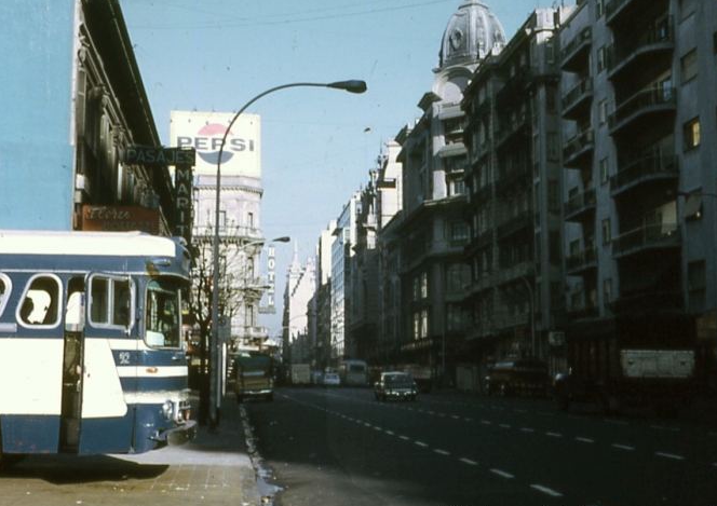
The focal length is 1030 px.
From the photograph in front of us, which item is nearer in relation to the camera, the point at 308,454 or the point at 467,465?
the point at 467,465

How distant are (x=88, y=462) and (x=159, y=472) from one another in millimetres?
1815

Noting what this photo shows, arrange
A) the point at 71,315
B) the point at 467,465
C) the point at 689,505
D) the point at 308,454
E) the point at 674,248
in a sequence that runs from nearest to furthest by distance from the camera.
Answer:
the point at 689,505 < the point at 71,315 < the point at 467,465 < the point at 308,454 < the point at 674,248

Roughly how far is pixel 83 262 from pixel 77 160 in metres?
13.7

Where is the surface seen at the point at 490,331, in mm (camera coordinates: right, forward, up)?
(10056, 78300, -5993)

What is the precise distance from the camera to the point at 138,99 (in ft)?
122

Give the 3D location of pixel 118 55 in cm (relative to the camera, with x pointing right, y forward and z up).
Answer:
(-749, 3197, 616)

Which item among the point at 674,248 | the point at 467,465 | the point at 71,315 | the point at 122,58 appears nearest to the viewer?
the point at 71,315

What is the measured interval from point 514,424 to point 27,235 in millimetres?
18051

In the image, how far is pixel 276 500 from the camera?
13339 millimetres

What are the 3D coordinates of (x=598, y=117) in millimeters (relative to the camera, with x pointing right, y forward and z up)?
(13332, 57120, 7551)

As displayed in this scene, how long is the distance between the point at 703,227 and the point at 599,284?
41.1 ft

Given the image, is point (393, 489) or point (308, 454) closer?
point (393, 489)

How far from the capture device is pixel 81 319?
13.5 meters

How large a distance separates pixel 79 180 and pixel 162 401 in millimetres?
13570

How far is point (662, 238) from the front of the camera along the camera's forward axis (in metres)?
47.6

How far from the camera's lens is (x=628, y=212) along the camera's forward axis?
53500 mm

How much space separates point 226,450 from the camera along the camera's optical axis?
20551 mm

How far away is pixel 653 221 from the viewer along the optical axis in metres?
50.6

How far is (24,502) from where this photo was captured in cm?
1119

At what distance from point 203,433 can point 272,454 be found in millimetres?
5442

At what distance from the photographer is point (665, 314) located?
3377 cm

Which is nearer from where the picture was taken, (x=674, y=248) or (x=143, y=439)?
(x=143, y=439)
